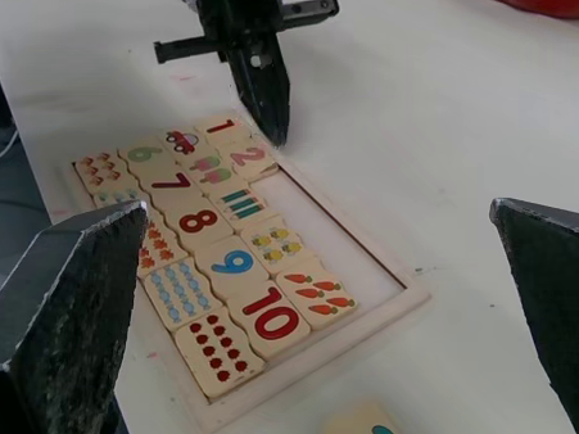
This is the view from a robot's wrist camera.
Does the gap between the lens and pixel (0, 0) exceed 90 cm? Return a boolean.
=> false
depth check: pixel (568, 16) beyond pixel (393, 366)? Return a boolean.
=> true
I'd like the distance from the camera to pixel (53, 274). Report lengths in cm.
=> 6.5
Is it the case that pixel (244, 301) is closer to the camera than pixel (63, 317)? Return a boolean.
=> false
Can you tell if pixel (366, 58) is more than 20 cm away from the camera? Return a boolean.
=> true
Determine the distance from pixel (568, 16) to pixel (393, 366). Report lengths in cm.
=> 47.9
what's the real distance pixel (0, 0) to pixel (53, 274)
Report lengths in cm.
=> 55.7
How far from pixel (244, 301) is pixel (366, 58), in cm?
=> 28.8
